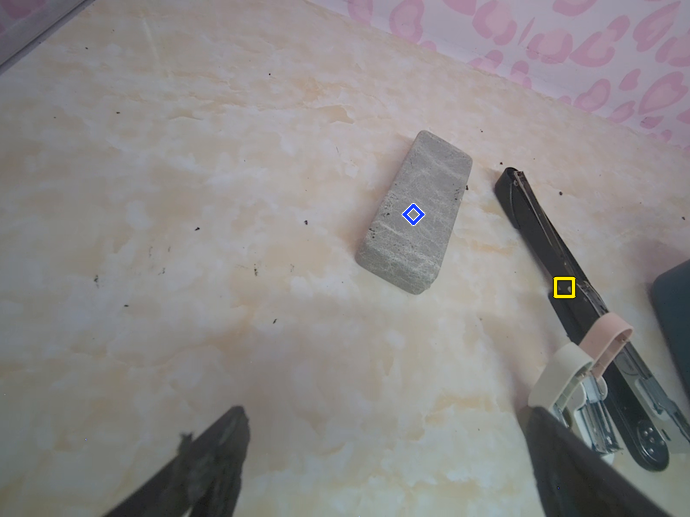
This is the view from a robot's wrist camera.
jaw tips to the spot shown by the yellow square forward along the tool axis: 0.18 m
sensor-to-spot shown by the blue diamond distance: 0.25 m
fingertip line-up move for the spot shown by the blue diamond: 0.03 m right; 0.01 m up
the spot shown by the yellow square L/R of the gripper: right
